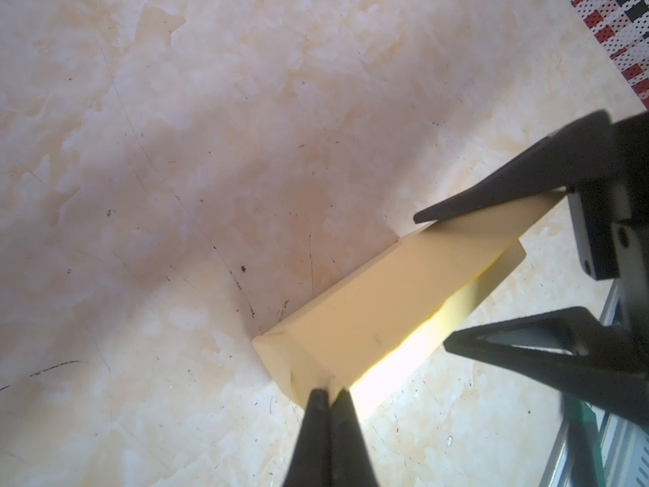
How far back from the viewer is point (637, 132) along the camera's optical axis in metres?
0.10

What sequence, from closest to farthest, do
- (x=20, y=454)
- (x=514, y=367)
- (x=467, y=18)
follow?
(x=514, y=367) → (x=20, y=454) → (x=467, y=18)

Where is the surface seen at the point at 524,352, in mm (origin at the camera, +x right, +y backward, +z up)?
(91, -131, -46)

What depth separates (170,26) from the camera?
0.767ft

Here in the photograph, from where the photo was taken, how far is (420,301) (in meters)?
0.12

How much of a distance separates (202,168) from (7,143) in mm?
115

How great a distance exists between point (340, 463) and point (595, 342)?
0.435ft

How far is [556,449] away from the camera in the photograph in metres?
0.29

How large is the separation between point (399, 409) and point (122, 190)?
0.26 metres

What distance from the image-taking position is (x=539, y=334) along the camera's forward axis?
0.16m

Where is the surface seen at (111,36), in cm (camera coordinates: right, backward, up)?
(-15.9, -21.9, 14.4)

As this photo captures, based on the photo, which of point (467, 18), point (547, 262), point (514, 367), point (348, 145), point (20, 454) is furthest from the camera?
point (467, 18)

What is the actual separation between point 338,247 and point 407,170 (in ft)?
0.34

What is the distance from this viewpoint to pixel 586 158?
0.10m

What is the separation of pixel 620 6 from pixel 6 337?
0.81 meters

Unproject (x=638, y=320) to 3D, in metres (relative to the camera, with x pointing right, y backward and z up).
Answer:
(0.121, -0.110, -0.028)

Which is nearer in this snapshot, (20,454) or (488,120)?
(20,454)

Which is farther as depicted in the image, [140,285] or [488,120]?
[488,120]

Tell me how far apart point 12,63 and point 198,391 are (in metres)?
0.24

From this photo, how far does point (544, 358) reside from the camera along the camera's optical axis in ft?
0.41

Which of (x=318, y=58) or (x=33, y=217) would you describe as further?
(x=318, y=58)

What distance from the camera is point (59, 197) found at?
0.19m

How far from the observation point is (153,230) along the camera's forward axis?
207 mm
